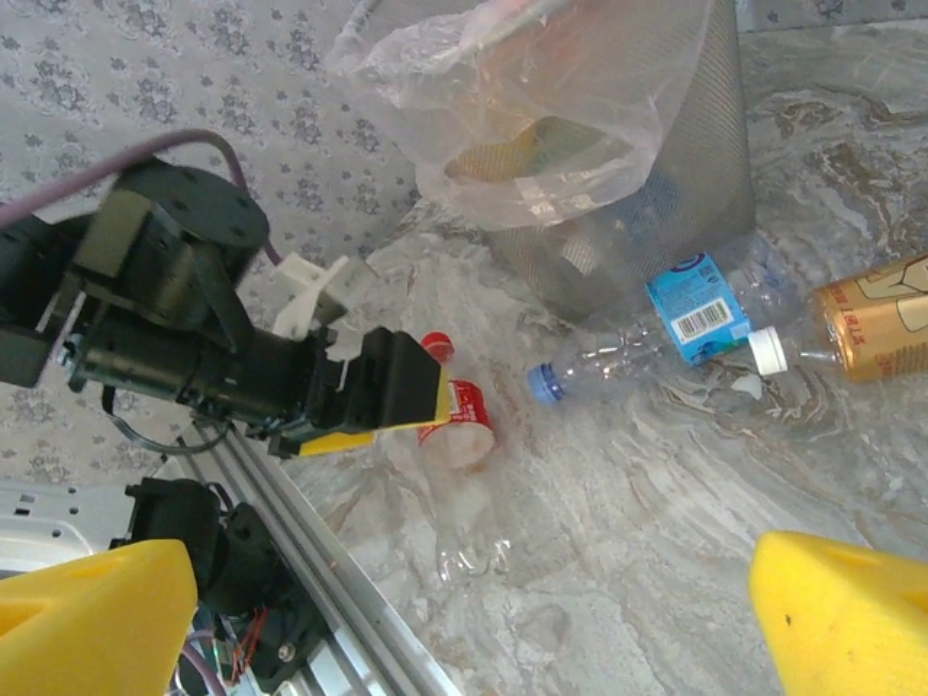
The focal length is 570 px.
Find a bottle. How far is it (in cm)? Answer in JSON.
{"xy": [706, 311], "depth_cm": 38.1}
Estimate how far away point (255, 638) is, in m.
0.474
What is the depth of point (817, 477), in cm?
34.7
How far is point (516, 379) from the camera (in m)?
0.515
